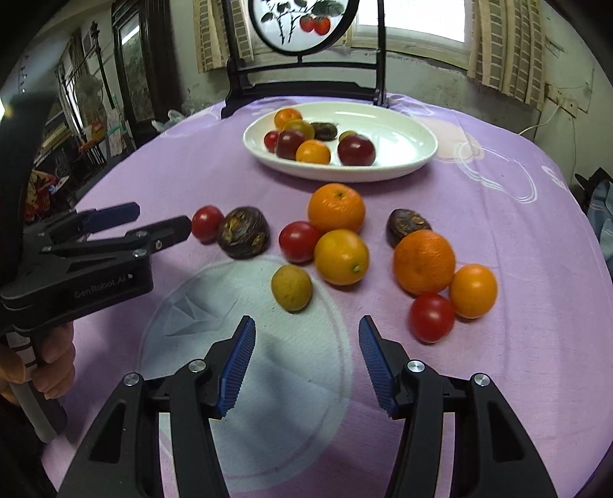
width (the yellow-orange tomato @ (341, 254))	3.5 cm
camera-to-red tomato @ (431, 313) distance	12.2 cm
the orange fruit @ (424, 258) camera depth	13.3 cm
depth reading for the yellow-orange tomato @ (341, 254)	14.4 cm
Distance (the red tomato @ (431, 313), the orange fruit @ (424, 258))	3.4 cm
